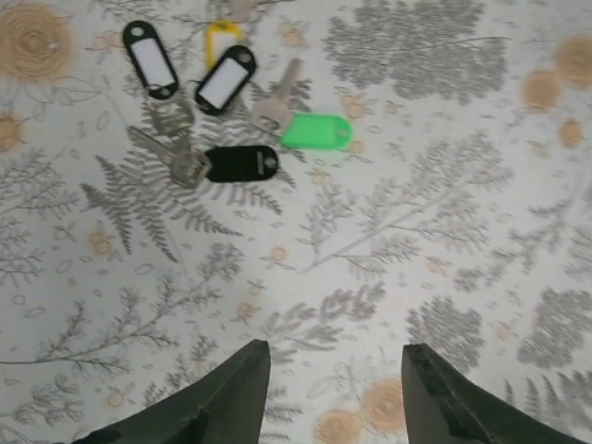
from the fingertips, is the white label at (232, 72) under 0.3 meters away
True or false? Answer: true
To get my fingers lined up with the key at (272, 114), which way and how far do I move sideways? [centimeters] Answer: left 4.2 centimeters
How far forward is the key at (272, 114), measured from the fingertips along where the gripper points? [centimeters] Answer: ~19.9 centimeters
